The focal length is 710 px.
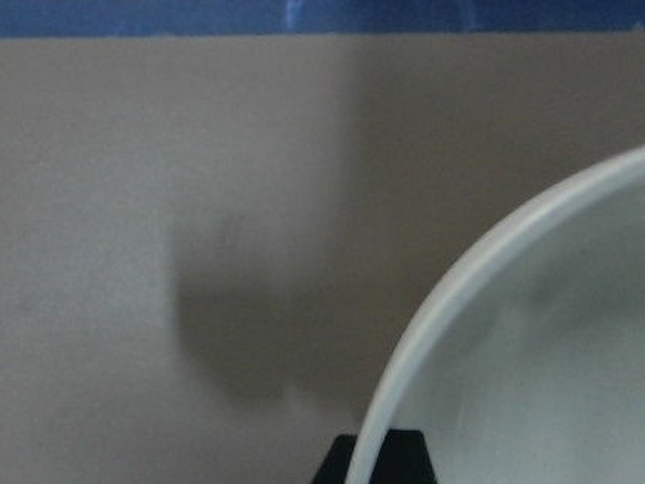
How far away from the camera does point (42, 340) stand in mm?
176

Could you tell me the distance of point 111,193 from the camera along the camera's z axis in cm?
17.1

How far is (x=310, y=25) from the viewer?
0.17m

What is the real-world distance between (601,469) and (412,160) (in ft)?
0.30

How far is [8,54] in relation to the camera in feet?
0.54

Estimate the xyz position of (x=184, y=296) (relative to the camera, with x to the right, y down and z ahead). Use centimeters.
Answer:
(-3.4, 1.3, 17.7)

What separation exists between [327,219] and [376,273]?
0.02 metres

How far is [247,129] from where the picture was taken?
0.17 m

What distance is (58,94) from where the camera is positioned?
0.17 meters

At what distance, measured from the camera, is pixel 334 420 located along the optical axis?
184 mm

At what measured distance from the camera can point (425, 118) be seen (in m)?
0.17

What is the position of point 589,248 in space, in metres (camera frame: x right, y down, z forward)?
(0.064, 0.002, 0.171)

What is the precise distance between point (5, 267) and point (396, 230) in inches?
3.78

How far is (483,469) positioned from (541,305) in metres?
0.04

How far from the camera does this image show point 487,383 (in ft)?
0.58

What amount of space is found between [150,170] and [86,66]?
2.8 cm

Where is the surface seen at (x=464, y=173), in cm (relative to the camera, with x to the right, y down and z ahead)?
(3.5, -1.7, 17.5)

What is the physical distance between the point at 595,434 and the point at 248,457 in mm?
89
